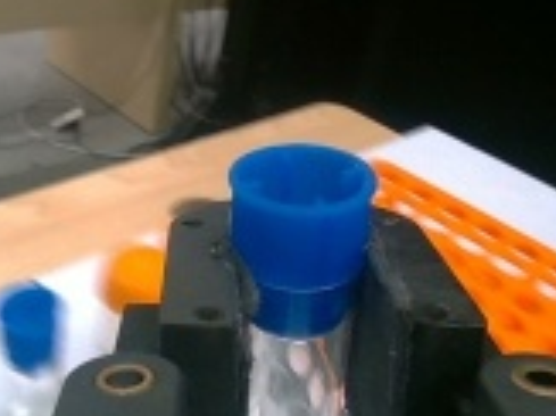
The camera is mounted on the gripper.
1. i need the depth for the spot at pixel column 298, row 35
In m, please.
1.53 metres
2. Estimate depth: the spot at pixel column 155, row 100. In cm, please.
195 centimetres
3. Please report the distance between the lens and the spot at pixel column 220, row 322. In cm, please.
8 centimetres
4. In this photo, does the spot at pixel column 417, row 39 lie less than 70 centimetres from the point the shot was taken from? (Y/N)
N
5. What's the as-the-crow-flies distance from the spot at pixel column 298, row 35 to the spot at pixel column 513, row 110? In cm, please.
47 centimetres
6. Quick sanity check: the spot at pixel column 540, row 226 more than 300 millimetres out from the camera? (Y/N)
Y
